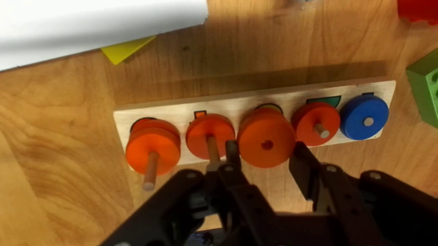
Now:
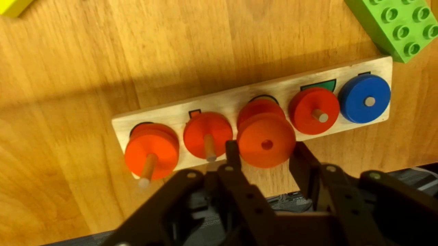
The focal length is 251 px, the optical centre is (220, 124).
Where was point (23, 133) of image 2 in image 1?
[102, 156]
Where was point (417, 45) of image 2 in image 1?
out of view
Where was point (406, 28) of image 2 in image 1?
out of view
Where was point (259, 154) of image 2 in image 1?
moved
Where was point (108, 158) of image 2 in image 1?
hidden
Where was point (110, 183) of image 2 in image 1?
hidden
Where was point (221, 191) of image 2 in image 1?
on the gripper
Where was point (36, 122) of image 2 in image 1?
[116, 148]
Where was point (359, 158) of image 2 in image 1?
hidden
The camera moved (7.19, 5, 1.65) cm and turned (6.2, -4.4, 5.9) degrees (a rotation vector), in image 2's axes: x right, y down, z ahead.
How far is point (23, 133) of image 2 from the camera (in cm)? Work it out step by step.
Same point in image 1: (102, 156)
Lens distortion: small
Without the rotation = (102, 156) rotated by (-6.2, 4.4, -5.9) degrees = (128, 194)
Shift in x = 128 - 23 = 105 px
Pixels from centre = 128 - 220 = -92 px
Depth = (focal length · move right - pixels from centre · move ahead) / shift = (251 · 7.19 - (-92) · 1.65) / 105 = (1804.69 - (-151.8)) / 105 = 1956.49 / 105 = 18.6 cm
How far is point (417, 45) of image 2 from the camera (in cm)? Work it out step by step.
Same point in image 1: out of view, so can't triangulate
Estimated depth ≈ 17.3 cm
